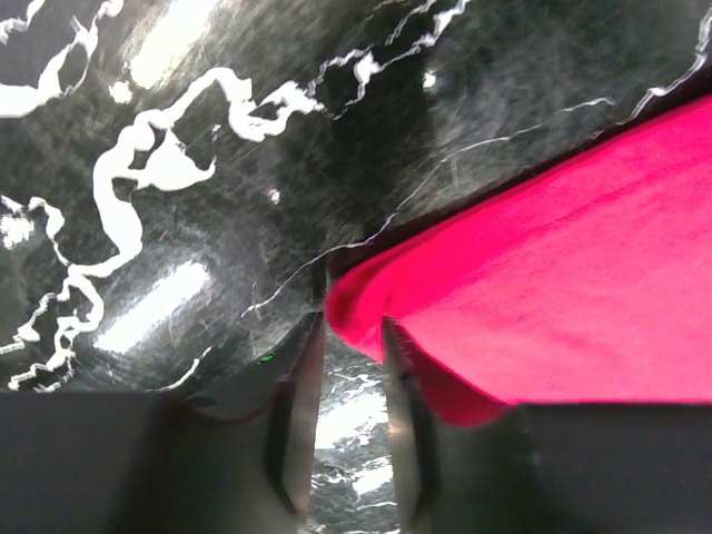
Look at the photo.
the red cloth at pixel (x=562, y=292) left/right of gripper - Right
